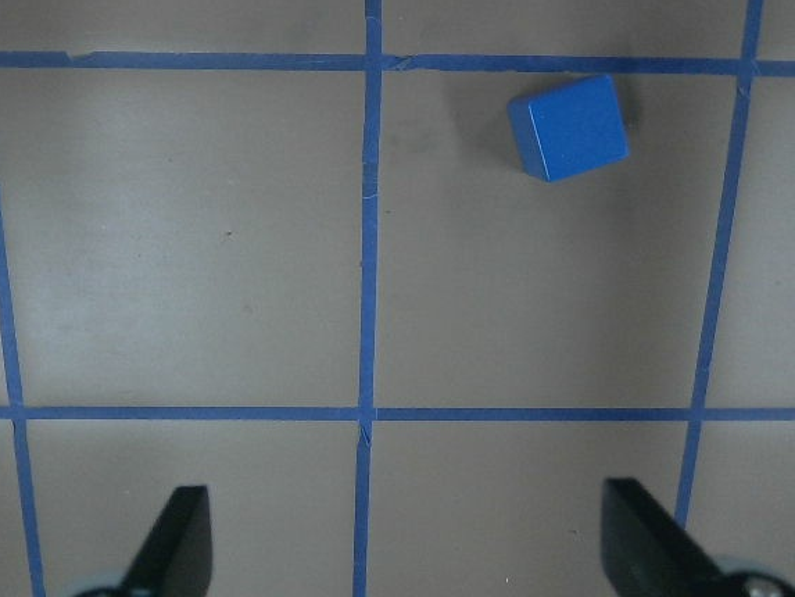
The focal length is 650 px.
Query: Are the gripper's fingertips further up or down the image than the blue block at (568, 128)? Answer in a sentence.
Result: The gripper's fingertips are further down in the image.
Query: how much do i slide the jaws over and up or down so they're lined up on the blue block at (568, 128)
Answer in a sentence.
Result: Aligning the claw with the blue block at (568, 128) in the end effector's frame takes 0.109 metres right and 0.111 metres up.
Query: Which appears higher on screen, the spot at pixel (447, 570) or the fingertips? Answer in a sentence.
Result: The fingertips are higher in the picture.
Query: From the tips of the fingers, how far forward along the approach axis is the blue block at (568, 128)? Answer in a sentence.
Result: The approach-axis offset between the TCP and the blue block at (568, 128) is 0.219 metres.
